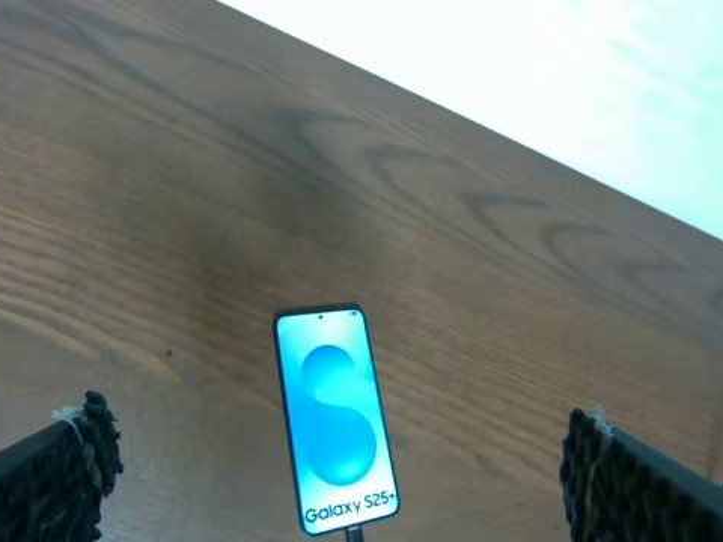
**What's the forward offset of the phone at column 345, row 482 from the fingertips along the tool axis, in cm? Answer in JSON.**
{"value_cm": 17.8}

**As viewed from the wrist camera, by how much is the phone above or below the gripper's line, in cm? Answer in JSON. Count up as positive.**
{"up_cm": -21.9}

